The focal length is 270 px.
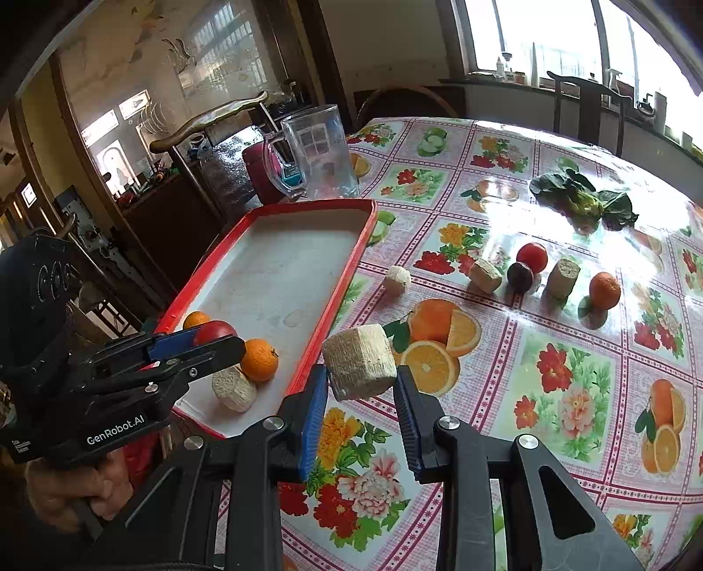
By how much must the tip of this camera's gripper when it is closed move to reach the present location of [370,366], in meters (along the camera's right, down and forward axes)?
(0.004, -0.010, -0.020)

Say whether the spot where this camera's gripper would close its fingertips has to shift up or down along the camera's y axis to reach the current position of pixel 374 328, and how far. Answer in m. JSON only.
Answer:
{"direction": "up", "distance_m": 0.025}

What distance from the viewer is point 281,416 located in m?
0.08

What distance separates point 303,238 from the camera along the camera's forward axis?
0.34 m

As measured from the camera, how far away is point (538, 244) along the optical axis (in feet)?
0.70

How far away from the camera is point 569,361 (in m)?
0.17

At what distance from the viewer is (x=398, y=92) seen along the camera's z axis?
52.63 inches

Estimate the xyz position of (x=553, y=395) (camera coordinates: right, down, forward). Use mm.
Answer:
(145, 69, 154)

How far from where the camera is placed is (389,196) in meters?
0.38

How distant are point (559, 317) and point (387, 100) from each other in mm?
1817

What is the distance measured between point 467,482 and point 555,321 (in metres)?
0.20

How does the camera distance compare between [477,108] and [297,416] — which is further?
[477,108]

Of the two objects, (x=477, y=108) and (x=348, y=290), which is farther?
(x=477, y=108)

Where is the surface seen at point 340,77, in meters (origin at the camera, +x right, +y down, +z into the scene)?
(-0.112, -1.464, 1.303)

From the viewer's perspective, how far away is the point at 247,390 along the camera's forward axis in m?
0.20

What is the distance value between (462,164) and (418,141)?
0.10 m

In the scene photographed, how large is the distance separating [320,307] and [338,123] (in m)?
0.24

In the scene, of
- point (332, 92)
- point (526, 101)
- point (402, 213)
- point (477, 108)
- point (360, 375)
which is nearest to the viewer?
point (360, 375)

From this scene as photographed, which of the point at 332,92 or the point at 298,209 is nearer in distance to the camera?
the point at 298,209

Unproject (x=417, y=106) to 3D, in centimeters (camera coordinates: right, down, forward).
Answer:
(37.0, -122.8, 134.1)

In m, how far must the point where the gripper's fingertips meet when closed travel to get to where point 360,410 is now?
0.07

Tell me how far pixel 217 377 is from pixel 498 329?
234 millimetres

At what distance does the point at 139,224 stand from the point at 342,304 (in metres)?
1.12

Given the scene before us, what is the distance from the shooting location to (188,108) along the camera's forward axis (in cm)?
251.2

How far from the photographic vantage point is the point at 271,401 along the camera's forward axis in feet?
0.66

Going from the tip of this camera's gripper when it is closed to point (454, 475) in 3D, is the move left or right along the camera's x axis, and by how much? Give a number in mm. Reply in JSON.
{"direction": "right", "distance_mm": 24}

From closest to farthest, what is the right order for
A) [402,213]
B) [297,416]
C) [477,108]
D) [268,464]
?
[268,464] < [297,416] < [402,213] < [477,108]
